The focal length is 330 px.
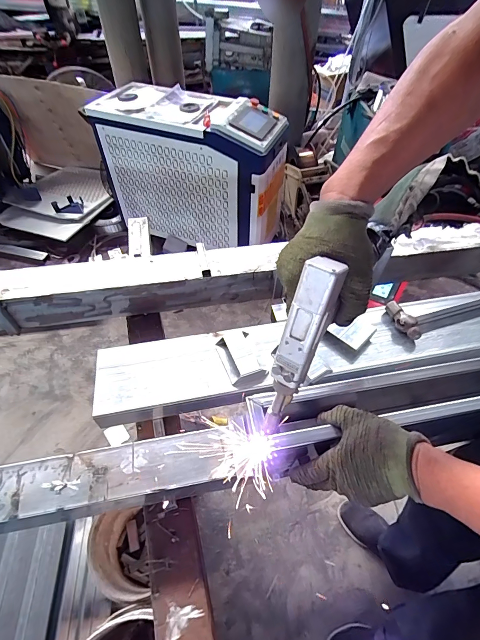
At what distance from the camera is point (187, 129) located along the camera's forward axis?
4.543 ft

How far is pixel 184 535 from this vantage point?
533 mm

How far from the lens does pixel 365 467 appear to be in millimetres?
382

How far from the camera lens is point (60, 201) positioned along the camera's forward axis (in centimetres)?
195.2

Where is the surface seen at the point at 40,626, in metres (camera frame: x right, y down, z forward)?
(-0.549, 0.843, 0.905)

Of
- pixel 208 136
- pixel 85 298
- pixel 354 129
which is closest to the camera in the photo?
pixel 85 298

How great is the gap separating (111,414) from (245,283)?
40.8 centimetres

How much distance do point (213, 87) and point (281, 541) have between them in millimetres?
2497

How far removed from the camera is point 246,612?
0.958m

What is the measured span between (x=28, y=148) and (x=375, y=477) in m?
2.792

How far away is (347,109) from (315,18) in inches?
17.33

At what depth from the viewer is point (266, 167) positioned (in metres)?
1.422

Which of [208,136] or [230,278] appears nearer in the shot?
[230,278]

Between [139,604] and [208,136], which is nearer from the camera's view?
[139,604]

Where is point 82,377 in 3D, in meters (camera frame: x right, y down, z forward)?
(-0.678, 0.247, 1.414)

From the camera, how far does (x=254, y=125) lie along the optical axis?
1400 millimetres

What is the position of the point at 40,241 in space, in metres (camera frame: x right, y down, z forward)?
(-1.134, -0.446, 1.865)

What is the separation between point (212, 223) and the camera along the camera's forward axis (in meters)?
1.696

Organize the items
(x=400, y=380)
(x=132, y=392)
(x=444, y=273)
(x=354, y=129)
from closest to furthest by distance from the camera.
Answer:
(x=400, y=380) → (x=132, y=392) → (x=444, y=273) → (x=354, y=129)

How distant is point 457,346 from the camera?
683mm

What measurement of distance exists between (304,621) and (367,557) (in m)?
0.266

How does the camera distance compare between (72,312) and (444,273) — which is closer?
(72,312)

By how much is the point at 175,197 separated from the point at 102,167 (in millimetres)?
911
